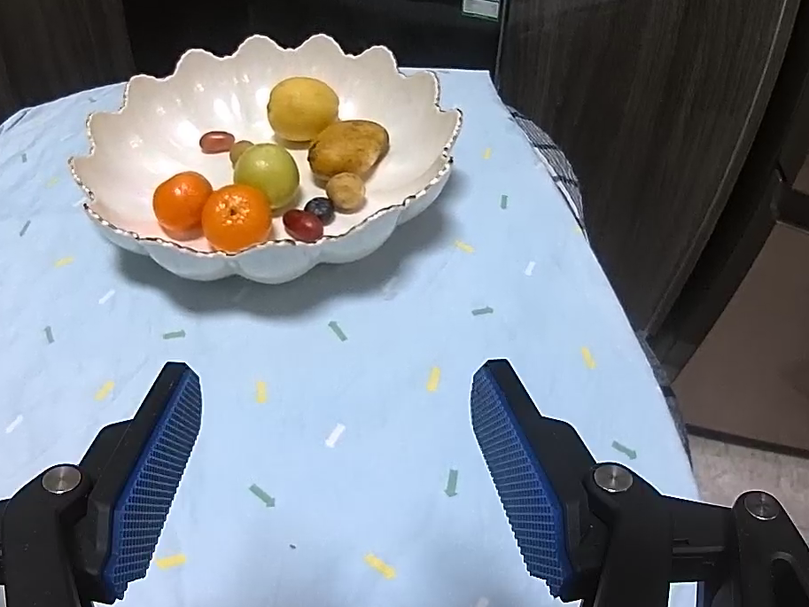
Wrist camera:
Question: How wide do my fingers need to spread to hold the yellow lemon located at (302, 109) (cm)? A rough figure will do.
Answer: Around 6 cm across.

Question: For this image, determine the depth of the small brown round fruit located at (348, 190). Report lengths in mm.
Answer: Estimated at 383 mm.

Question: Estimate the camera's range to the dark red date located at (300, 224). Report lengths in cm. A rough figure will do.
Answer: About 37 cm.

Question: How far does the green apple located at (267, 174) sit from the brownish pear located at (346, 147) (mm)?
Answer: Close to 63 mm.

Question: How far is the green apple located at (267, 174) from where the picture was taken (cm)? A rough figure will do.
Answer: Around 38 cm.

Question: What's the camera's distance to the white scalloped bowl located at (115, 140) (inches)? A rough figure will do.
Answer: I'd say 16 in.

